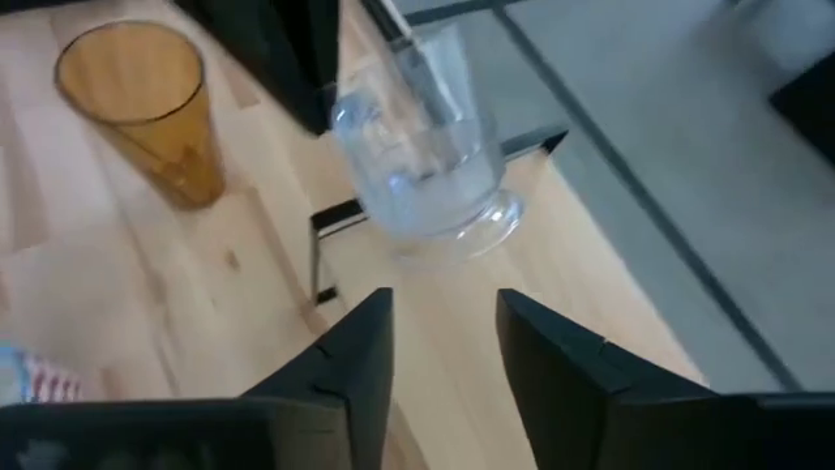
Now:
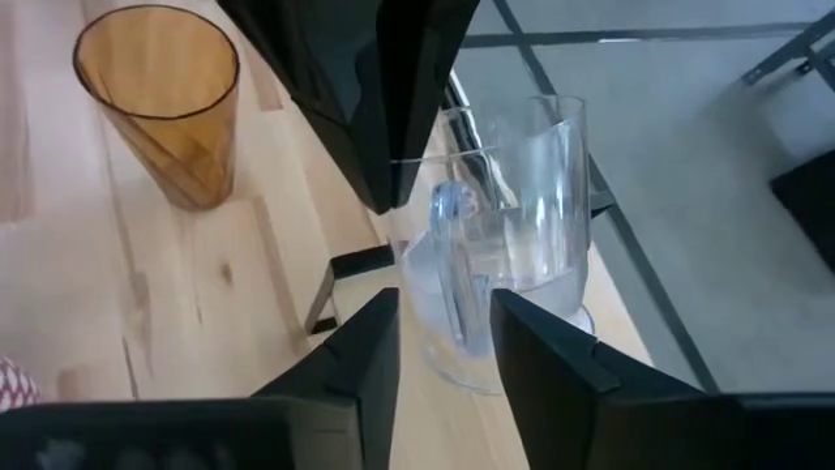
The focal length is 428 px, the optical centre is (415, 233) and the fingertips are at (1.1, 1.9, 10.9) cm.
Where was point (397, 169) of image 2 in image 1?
[320, 97]
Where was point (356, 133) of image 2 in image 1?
[275, 72]
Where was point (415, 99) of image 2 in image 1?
[314, 33]
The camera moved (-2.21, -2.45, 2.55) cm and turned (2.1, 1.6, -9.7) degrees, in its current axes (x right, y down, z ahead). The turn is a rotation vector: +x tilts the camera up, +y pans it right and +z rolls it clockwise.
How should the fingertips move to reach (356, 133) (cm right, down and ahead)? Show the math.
In image 1: (275, 72)
Lens distortion: small
Corrected for the turn = (275, 72) rotated by (-2.1, -1.6, 9.7) degrees = (292, 66)
Shift in y = 66 - 133 = -67 px
Pixels from centre = 66 - 233 = -167 px
Depth = (focal length * move down - pixels from centre * move ahead) / shift = (428 * (-2.45) - (-167) * 2.55) / (-67) = (-1048.6 - (-425.85)) / (-67) = -622.75 / (-67) = 9.3 cm
Right of the camera = (x - centre x) * depth / focal length = (356 - 415) * 9.3 / 428 = -1.3 cm
Down from the camera = (y - centre y) * depth / focal length = (133 - 233) * 9.3 / 428 = -2.2 cm
From the fingertips = (right, down, depth) - fingertips = (-1.3, -2.2, 9.3) - (1.1, 1.9, 10.9) = (-2.4, -4.1, -1.6) cm
Would the fingertips close on that exact spot? no
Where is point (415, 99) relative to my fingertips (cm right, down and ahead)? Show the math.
In image 1: (314, 33)
Lens distortion: small
Corrected for the turn = (314, 33) rotated by (-2.1, -1.6, 9.7) degrees = (337, 36)
Shift in x = 337 - 415 = -78 px
Pixels from centre = 337 - 415 = -78 px
Depth = (focal length * move right - pixels from centre * move ahead) / shift = (428 * (-2.21) - (-78) * 2.55) / (-78) = (-945.88 - (-198.9)) / (-78) = -746.98 / (-78) = 9.6 cm
Right of the camera = (x - centre x) * depth / focal length = (415 - 415) * 9.6 / 428 = 0.0 cm
Down from the camera = (y - centre y) * depth / focal length = (99 - 233) * 9.6 / 428 = -3.0 cm
From the fingertips = (right, down, depth) - fingertips = (0.0, -3.0, 9.6) - (1.1, 1.9, 10.9) = (-1.1, -4.9, -1.3) cm
Would the fingertips close on that exact spot? no
